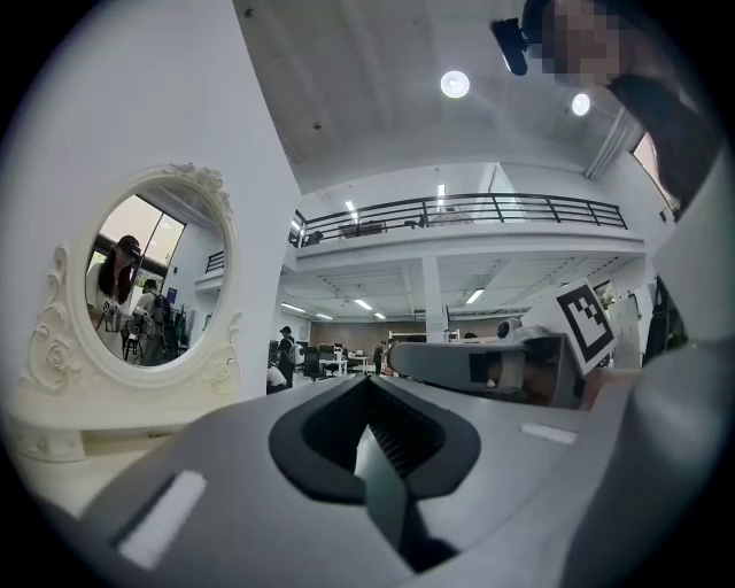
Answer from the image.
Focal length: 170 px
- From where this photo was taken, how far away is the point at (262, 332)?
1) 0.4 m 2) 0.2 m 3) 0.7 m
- 3) 0.7 m
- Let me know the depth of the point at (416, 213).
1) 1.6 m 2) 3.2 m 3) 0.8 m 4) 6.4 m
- 2) 3.2 m
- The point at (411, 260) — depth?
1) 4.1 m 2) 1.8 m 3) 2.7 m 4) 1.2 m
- 3) 2.7 m
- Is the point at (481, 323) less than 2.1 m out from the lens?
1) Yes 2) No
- 2) No
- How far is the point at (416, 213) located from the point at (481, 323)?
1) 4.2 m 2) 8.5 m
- 1) 4.2 m
